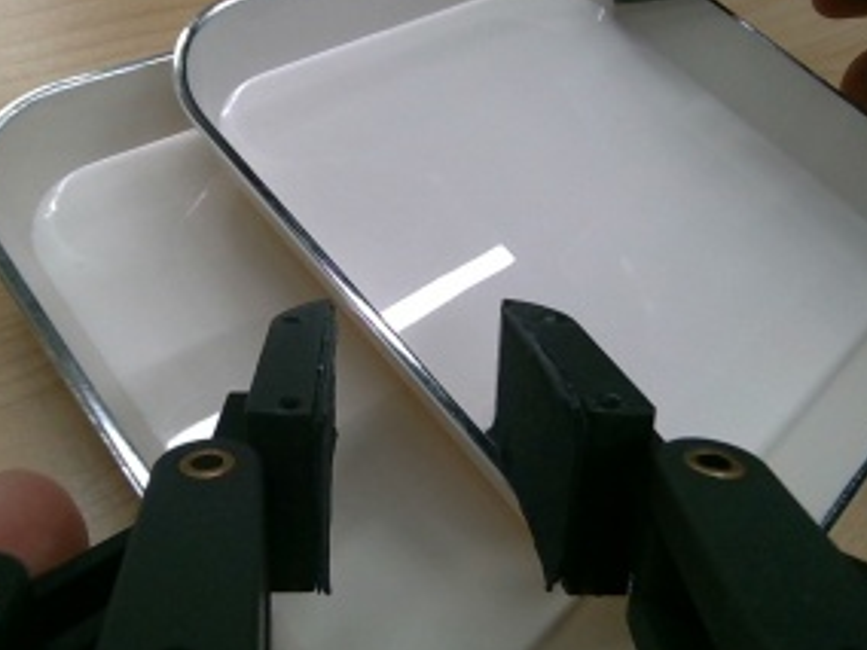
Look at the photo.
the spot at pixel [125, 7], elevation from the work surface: 0 mm
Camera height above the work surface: 125 mm
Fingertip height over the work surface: 31 mm
